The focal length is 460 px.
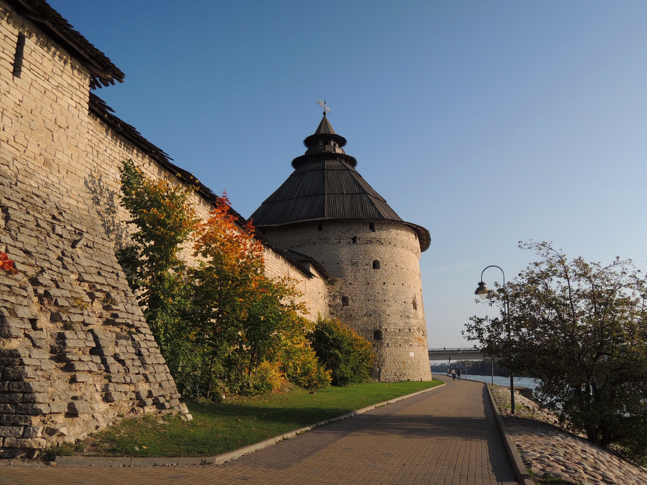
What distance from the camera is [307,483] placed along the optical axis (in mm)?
5447

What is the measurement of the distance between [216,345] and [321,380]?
821 centimetres

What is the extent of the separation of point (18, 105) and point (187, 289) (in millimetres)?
5238

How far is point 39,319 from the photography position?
20.6 ft

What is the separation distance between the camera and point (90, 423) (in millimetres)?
6198

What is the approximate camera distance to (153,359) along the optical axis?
7.91 meters

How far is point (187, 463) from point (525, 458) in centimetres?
503

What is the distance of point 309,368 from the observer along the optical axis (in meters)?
17.8

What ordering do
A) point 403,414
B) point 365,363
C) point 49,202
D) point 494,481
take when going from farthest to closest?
point 365,363 > point 403,414 > point 49,202 > point 494,481

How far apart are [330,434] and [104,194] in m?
7.42

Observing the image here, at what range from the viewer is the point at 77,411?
19.6ft

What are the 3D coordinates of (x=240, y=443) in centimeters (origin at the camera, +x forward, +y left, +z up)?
(711, 128, -310)

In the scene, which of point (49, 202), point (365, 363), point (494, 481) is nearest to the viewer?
point (494, 481)

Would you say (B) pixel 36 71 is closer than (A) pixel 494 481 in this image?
No

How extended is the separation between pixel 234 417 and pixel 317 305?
714 inches

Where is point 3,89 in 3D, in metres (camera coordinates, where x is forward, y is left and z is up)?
(7.40, 5.19, 2.48)

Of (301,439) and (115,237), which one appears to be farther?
(115,237)

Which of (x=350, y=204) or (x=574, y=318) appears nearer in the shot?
(x=574, y=318)

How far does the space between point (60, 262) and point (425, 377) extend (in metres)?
26.8

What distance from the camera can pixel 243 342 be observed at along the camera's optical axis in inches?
513

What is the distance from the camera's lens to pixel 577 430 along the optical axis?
12230 millimetres

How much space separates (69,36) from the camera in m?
8.54

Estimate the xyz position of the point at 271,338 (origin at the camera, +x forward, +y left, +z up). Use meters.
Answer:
(12.67, 1.44, -2.64)
